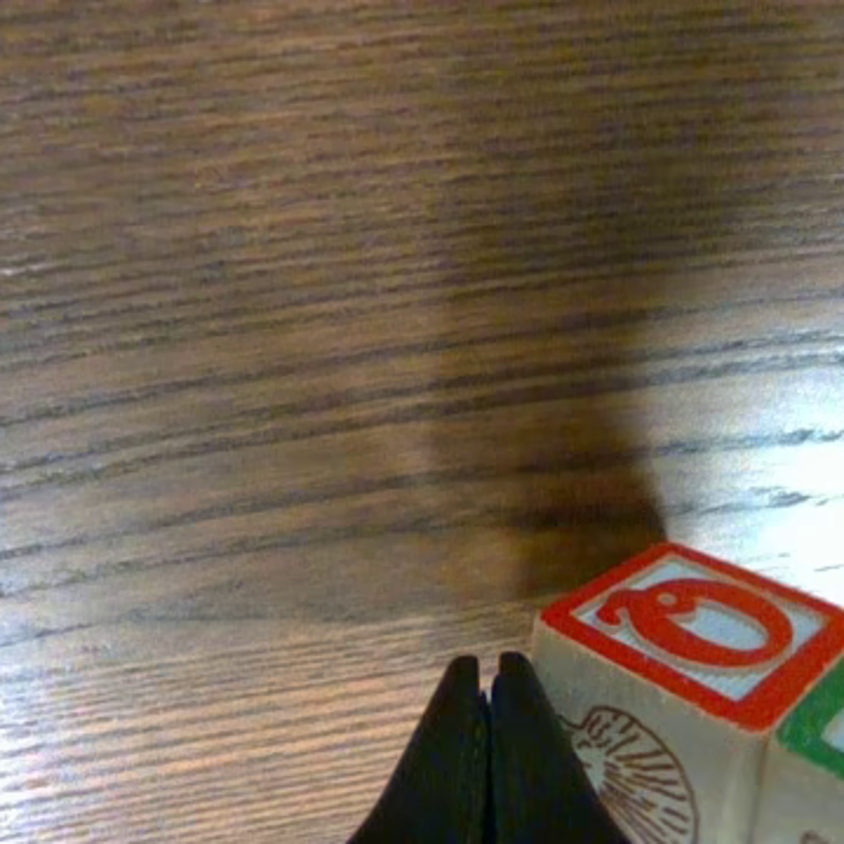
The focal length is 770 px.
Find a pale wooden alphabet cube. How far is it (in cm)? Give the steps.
Position in the image: (687, 647)
Endpoints: (542, 618), (765, 740)
Span in pixels = √((765 − 542)² + (740 − 618)²) = 254 px
True span ≈ 2.8 cm
Distance from the camera = focal length × true span ÷ span in pixels = 770 × 2.8 ÷ 254 = 8.5 cm
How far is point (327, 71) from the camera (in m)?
0.085
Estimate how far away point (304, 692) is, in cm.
10.8
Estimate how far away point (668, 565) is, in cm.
10.2
